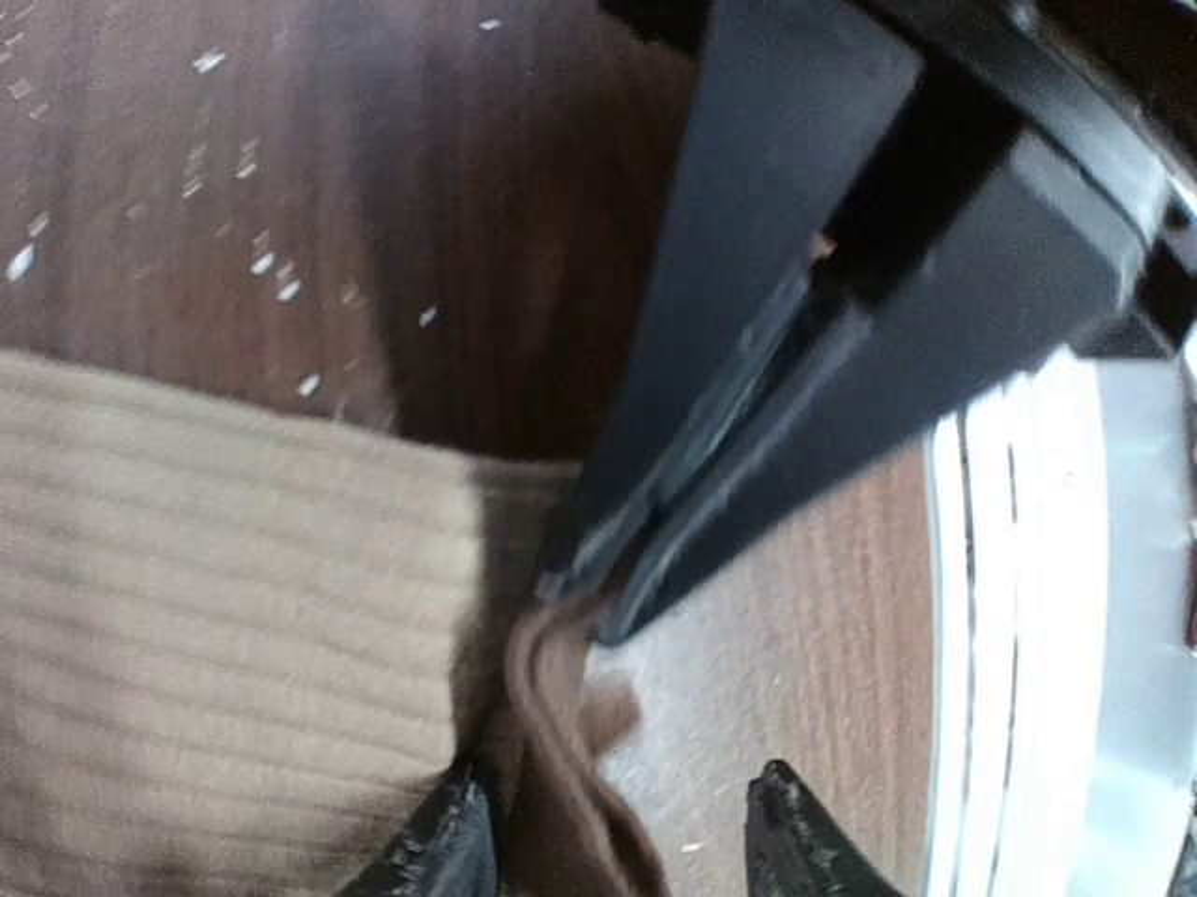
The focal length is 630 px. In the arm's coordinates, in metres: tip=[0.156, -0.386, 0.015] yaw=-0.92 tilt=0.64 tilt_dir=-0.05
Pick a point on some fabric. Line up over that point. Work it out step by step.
Fabric: at (259, 606)
Where the gripper would land: (610, 784)
Offset right in the image ≈ -0.054 m
Offset up in the image ≈ 0.031 m
Image right, in the arm's axes = (cos(yaw), sin(yaw)) = (cos(-0.92), sin(-0.92)) = (0.606, -0.796)
Image up, in the arm's axes = (-sin(yaw), cos(yaw)) = (0.796, 0.606)
Move = offset right × image right + offset up × image up = -0.054 × (0.606, -0.796) + 0.031 × (0.796, 0.606) = (-0.008, 0.062) m
Target = tip + move = (0.156, -0.386) + (-0.008, 0.062) = (0.148, -0.324) m
Length of the move = √((-0.008)² + 0.062²) = 0.063 m
Lined up before moving (within 0.02 m)? 0.063 ≥ 0.02, so no
